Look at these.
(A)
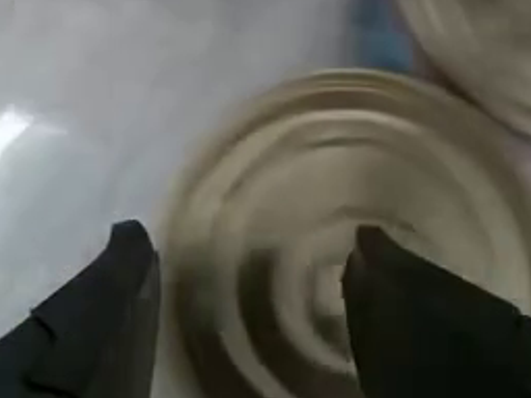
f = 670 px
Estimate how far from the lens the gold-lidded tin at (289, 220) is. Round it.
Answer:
5 inches
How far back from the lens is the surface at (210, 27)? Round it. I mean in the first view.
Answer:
7 inches
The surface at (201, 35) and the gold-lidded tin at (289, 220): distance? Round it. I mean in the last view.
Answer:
3 inches
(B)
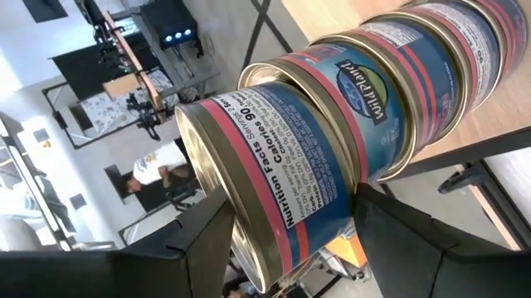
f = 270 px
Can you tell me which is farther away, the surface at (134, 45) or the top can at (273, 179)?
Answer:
The surface at (134, 45)
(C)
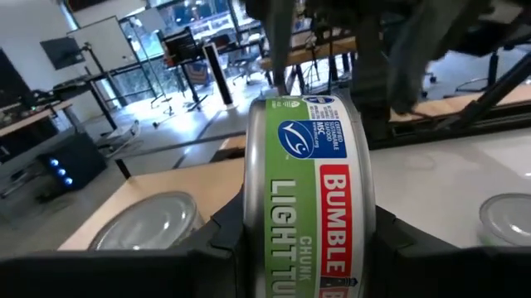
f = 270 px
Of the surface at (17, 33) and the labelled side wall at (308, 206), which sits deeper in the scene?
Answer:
The surface at (17, 33)
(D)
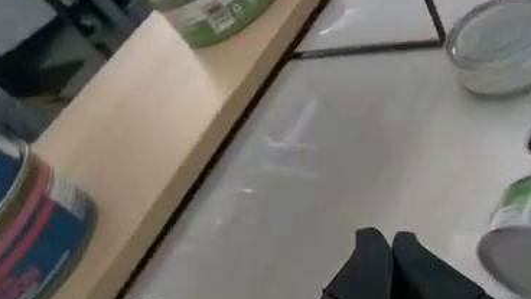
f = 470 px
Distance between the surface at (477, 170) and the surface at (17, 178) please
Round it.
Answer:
11 inches
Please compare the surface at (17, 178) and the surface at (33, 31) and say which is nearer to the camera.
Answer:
The surface at (17, 178)
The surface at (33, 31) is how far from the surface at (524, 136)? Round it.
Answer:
164 inches
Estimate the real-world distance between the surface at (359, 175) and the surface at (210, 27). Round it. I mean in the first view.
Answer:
3 inches
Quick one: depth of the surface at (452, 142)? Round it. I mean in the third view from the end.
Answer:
9 inches
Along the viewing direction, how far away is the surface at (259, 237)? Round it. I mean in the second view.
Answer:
3 inches
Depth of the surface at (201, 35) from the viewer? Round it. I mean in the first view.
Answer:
7 inches
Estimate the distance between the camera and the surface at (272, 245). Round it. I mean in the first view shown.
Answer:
5 inches
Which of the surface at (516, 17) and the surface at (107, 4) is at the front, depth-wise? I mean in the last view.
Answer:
The surface at (516, 17)
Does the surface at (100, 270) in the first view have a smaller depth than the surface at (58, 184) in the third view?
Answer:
Yes
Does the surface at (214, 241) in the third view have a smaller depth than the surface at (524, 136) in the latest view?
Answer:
Yes
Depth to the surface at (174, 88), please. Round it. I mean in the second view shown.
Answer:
132 inches
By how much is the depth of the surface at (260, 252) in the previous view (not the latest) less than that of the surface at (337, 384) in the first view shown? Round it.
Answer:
3 inches
